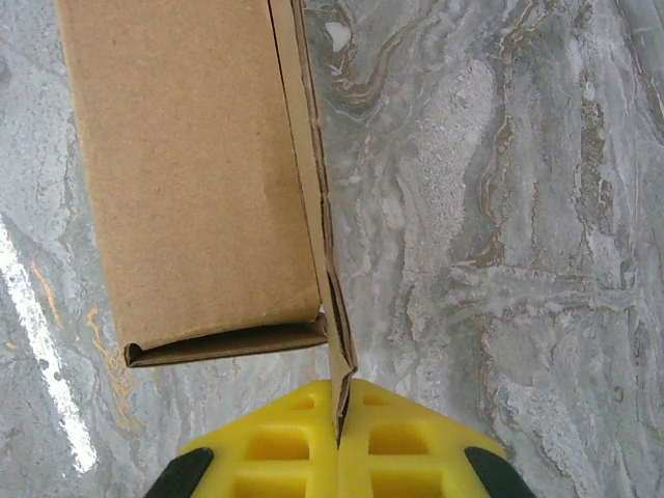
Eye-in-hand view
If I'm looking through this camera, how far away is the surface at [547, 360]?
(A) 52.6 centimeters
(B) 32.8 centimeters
B
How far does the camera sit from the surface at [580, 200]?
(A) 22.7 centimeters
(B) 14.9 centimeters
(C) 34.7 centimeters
C
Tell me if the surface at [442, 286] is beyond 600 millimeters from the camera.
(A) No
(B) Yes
A
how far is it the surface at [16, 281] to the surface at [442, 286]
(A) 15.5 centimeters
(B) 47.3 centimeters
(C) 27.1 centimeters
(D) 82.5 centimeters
C
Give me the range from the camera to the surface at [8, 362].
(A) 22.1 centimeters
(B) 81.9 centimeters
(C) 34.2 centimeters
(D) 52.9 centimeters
A
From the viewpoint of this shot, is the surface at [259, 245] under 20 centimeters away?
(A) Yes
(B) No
A
